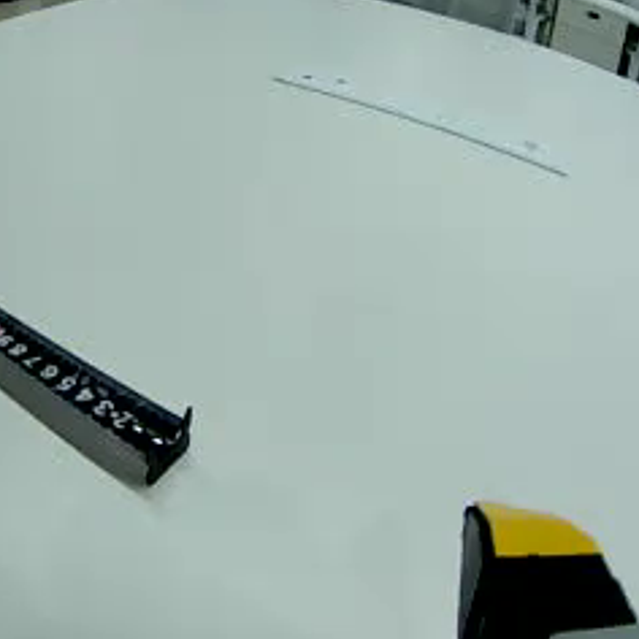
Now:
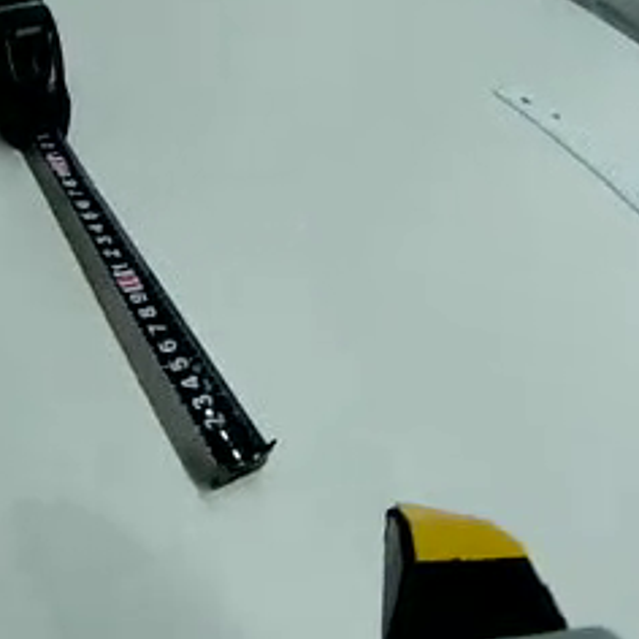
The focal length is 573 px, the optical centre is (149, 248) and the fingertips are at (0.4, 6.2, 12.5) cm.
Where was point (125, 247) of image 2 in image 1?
out of view
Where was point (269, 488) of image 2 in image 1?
[202, 463]
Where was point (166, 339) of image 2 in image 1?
[45, 367]
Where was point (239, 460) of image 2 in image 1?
[163, 445]
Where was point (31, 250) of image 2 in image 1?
out of view
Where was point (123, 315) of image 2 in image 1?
out of view
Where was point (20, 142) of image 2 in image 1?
out of view
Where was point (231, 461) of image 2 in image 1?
[156, 449]
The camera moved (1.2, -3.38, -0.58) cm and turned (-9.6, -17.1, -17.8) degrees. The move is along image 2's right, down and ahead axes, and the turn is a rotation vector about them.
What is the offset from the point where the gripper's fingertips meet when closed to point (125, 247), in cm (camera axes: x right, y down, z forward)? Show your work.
Match in image 1: out of view, so can't triangulate
Estimated depth ≈ 28.3 cm
Right of the camera = (x - centre x) * depth / focal length = (125 - 149) * 28.3 / 573 = -1.2 cm
Down from the camera = (y - centre y) * depth / focal length = (247 - 248) * 28.3 / 573 = 0.0 cm
From the fingertips = (right, down, depth) - fingertips = (-1.2, 0.0, 28.3) - (0.4, 6.2, 12.5) = (-1.6, -6.2, 15.8) cm
Between the fingers? no
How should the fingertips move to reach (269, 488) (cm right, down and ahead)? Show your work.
Match in image 1: (202, 463)
Lens distortion: too large to triangulate
Estimated depth ≈ 20.9 cm
Right of the camera ≈ 4.7 cm
Down from the camera ≈ 9.5 cm
From the fingertips = (right, down, depth) - fingertips = (4.7, 9.5, 20.9) - (0.4, 6.2, 12.5) = (4.3, 3.3, 8.4) cm
Between the fingers? no
